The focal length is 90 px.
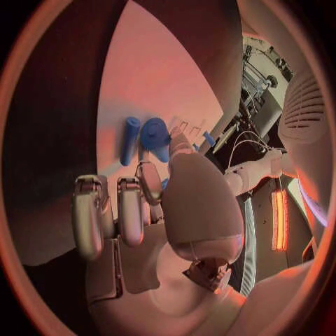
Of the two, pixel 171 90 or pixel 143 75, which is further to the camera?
pixel 171 90

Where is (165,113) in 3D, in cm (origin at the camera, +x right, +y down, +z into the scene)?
(0.0, -5.8, 11.6)

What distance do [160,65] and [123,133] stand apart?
0.223 feet

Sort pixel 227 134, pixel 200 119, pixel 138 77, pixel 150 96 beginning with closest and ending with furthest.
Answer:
pixel 138 77, pixel 150 96, pixel 200 119, pixel 227 134

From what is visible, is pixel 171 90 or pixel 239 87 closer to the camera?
pixel 171 90

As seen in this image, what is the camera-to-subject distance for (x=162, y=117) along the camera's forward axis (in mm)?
118

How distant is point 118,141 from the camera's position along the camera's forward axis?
0.099 m

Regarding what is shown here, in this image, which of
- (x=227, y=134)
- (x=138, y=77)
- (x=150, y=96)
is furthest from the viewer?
(x=227, y=134)

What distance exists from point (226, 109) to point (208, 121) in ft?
0.463

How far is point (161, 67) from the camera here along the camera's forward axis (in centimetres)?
6.9

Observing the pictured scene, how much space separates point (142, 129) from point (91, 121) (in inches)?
2.26

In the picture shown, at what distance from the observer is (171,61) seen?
70 millimetres

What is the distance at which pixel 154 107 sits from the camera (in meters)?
0.100

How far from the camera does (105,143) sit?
8.9cm

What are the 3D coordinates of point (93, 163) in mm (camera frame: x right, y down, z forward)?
(-90, -5, 98)

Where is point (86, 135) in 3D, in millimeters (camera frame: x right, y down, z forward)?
(-78, -26, 72)

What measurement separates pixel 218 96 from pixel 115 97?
8.37 inches

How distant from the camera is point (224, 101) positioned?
225 mm

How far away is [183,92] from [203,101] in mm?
68

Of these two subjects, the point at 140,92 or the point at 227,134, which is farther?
the point at 227,134

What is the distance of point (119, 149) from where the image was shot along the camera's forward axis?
10.9 cm

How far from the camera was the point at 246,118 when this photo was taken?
524 millimetres

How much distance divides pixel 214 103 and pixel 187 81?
0.128 metres
